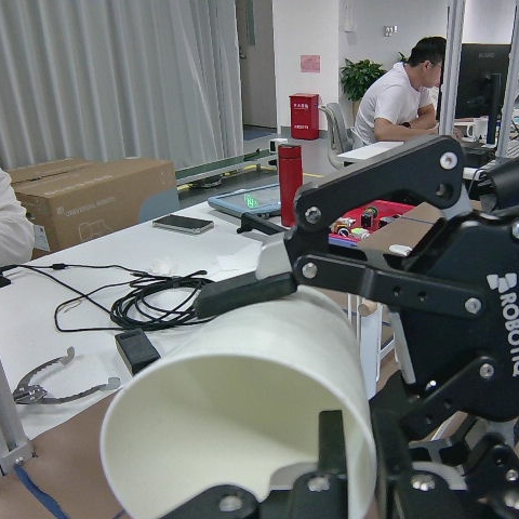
Tell me which way, left or right, the TCP should go for the cup at [222, 411].
Answer: Should be left.
Is the gripper going to be short of the cup at [222, 411] even after moving 0.02 metres in the direction it points?
Answer: yep
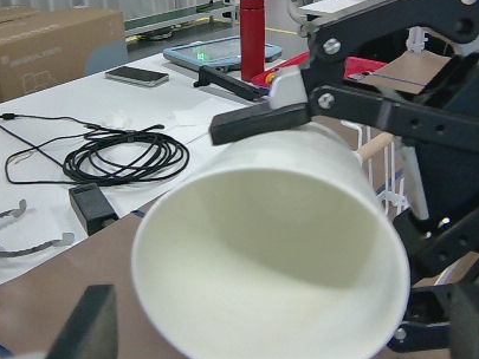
Is the gripper going to be short of the cup at [271, 267] even after moving 0.04 metres in the direction it points?
Answer: yep
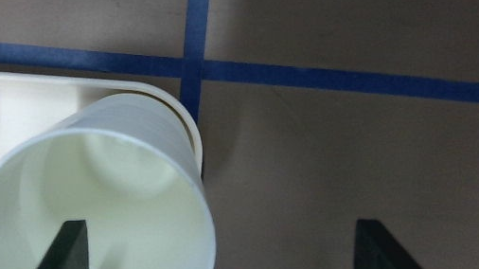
Is the gripper going to be short of the cup at [115, 167] even after moving 0.03 metres in the direction it points?
Answer: yep
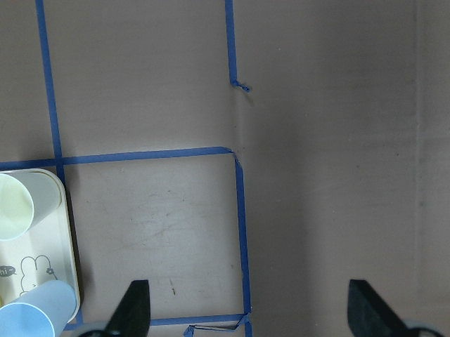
Is the gripper going to be short of the cup at [24, 312] even after moving 0.48 metres in the direction it points?
Answer: nope
